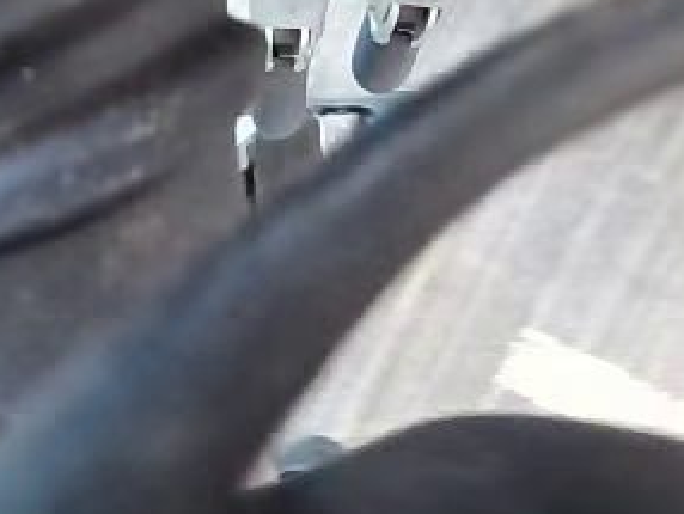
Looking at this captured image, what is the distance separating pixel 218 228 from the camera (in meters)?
0.090

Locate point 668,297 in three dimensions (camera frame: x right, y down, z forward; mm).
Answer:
(275, 38, 699)

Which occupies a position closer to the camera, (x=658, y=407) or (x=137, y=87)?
(x=137, y=87)

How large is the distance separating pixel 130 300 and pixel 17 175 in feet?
0.067

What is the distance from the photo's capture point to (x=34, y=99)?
71mm

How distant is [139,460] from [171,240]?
3.5cm

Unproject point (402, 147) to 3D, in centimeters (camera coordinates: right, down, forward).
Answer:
(0.7, -1.4, 9.9)

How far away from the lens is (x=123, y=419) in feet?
0.200

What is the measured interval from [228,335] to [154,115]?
0.034m

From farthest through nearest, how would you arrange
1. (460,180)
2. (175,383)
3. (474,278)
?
(474,278) → (460,180) → (175,383)

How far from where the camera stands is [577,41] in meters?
0.130

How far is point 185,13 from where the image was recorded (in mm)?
78

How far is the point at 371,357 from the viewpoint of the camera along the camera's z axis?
652mm

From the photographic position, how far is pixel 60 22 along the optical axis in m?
0.067

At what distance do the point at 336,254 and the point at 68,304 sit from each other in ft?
0.216

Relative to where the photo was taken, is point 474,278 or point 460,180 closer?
point 460,180

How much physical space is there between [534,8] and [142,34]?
2.078ft

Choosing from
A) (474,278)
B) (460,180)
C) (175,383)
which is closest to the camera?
(175,383)

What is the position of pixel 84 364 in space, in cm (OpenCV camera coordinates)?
(-2.4, 1.0, 6.6)

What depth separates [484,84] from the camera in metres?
0.113

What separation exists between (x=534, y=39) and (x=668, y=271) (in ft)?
2.031

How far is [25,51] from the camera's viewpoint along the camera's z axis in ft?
0.218

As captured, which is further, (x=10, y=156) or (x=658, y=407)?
(x=658, y=407)
